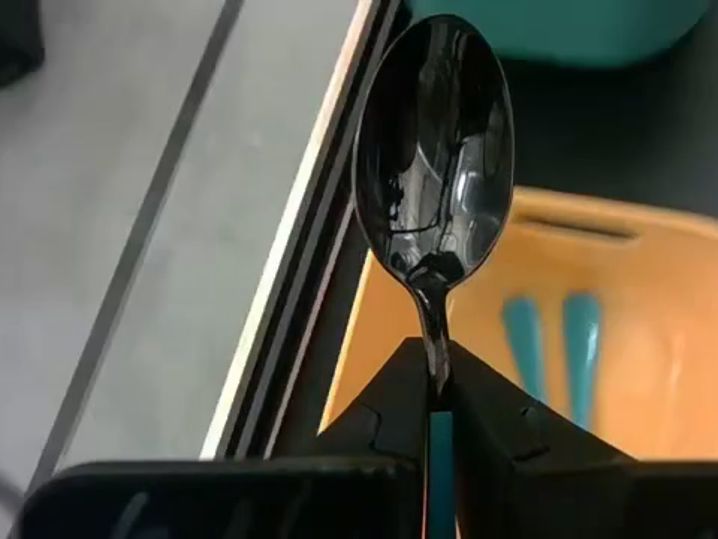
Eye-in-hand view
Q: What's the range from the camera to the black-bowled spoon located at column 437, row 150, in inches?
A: 3.7 inches.
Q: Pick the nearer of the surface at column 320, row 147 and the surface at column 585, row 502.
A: The surface at column 585, row 502.
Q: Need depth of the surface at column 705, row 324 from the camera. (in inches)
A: 7.4 inches.
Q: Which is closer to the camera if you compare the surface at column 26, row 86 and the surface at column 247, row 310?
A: The surface at column 247, row 310.
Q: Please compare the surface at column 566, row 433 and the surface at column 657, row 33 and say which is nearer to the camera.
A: The surface at column 566, row 433.
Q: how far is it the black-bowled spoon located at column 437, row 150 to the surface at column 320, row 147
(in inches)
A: 8.1 inches.
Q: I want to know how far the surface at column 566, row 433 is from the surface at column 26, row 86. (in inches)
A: 91.6 inches.
